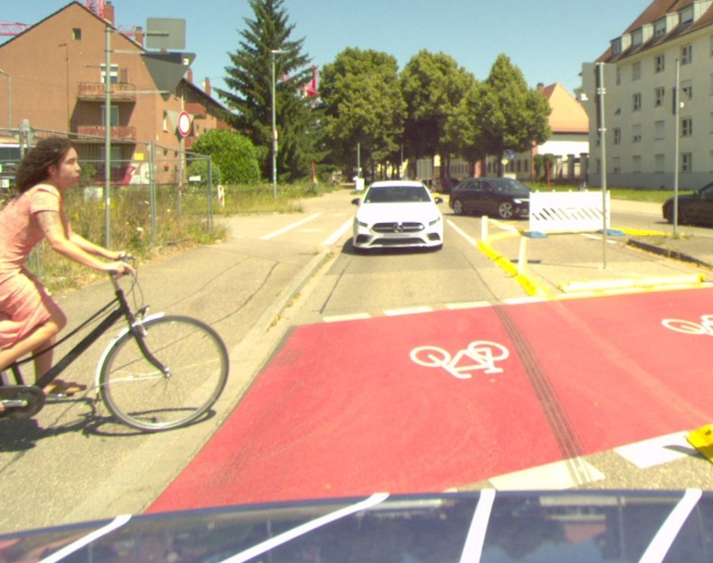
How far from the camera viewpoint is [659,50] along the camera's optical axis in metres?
42.7

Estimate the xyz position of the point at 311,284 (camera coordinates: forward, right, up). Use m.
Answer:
(9.60, -0.58, -0.01)

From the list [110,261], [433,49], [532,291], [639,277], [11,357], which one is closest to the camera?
[11,357]

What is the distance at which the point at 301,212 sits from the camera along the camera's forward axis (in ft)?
89.5

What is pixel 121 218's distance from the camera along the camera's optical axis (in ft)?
38.0

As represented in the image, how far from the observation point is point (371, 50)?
76528 mm

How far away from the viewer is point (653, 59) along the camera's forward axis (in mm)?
44265

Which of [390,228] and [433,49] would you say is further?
[433,49]

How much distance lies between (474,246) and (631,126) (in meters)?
42.9

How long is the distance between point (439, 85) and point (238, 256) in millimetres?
65763

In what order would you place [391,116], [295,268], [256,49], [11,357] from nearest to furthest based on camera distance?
[11,357] → [295,268] → [256,49] → [391,116]

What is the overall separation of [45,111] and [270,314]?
42143 mm

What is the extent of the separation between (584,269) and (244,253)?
697cm

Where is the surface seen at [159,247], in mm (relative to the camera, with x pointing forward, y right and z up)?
(12024, -3378, 686)

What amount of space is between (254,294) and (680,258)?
22.9 feet

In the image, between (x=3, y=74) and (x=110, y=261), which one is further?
(x=3, y=74)

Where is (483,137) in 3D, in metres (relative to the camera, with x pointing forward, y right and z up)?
(53.62, 11.67, 13.08)

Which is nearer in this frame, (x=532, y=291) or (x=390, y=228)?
(x=532, y=291)

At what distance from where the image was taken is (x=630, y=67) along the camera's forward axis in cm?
4845

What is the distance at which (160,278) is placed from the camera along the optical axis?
396 inches

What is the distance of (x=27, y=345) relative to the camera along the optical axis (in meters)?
3.71

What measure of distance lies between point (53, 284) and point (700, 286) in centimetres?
861

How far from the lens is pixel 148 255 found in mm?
11160
